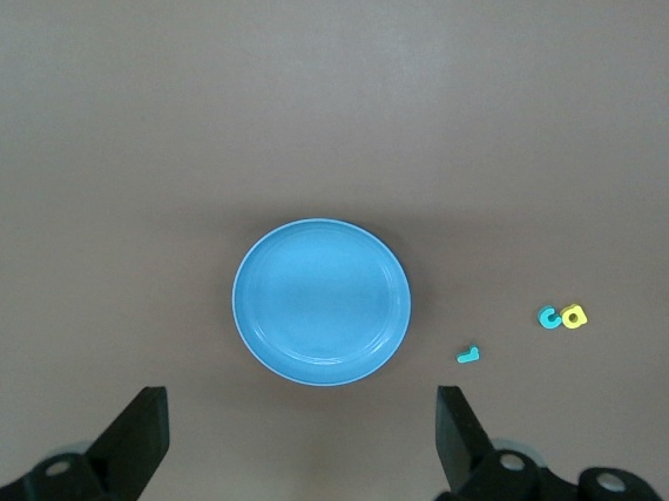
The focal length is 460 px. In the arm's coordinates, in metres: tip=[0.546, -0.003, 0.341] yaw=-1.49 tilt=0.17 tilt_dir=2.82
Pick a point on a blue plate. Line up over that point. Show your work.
Blue plate: at (322, 304)
Going straight down, the gripper lands at: (343, 205)
Error right in the image ~ -0.025 m
Error up in the image ~ -0.114 m
Image right, in the arm's axes = (cos(yaw), sin(yaw)) = (cos(-1.49), sin(-1.49)) = (0.081, -0.997)
Image up, in the arm's axes = (-sin(yaw), cos(yaw)) = (0.997, 0.081)
Move = error right * image right + error up * image up = -0.025 * (0.081, -0.997) + (-0.114) * (0.997, 0.081) = (-0.116, 0.016) m
New position = tip + move = (0.546, -0.003) + (-0.116, 0.016) = (0.430, 0.013) m
Length of the move = sqrt((-0.116)**2 + 0.016**2) = 0.117 m
Already lined up (within 0.02 m)? 0.117 >= 0.02, so no
